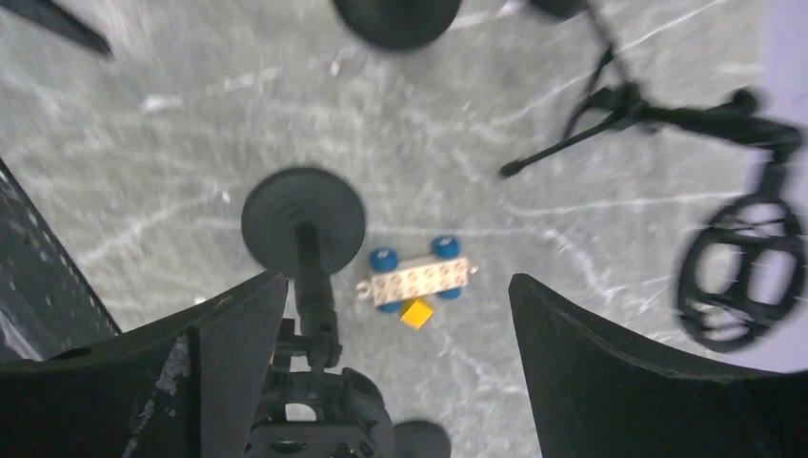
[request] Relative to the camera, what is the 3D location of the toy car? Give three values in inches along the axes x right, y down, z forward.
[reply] (-0.2, 2.1, 15.8)
